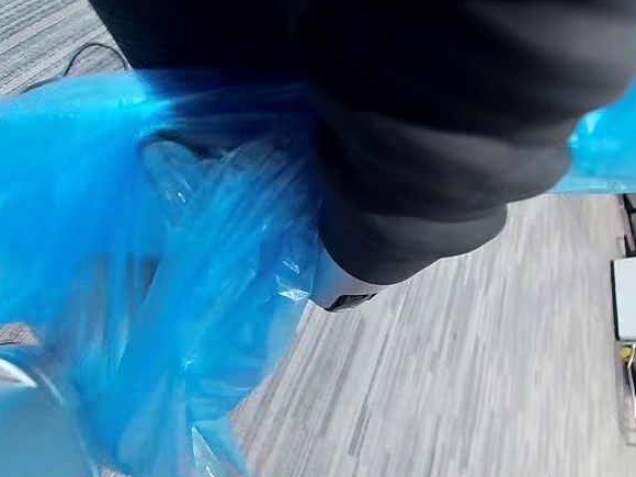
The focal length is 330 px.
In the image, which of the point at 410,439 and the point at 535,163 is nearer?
the point at 535,163

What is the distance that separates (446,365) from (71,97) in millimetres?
1239

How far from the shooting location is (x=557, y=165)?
73mm

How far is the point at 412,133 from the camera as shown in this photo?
67 millimetres

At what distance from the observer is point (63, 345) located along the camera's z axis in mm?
141

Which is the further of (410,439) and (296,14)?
(410,439)

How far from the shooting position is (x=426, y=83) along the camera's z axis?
0.063 metres

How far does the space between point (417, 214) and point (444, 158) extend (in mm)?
19

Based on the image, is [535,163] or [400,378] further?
[400,378]

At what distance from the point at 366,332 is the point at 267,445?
368mm

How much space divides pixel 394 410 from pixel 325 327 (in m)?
0.346

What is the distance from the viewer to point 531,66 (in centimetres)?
5.0

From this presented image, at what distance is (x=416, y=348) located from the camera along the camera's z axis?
1029mm

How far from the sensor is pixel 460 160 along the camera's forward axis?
0.068 meters

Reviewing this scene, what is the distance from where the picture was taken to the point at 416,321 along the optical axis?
1.052 meters

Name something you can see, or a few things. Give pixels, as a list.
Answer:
- crumpled blue film (139, 302)

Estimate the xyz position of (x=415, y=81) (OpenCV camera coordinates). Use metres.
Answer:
(0.019, -0.031, 0.065)

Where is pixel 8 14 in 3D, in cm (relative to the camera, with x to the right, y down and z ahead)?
(-49.4, -35.7, 55.1)
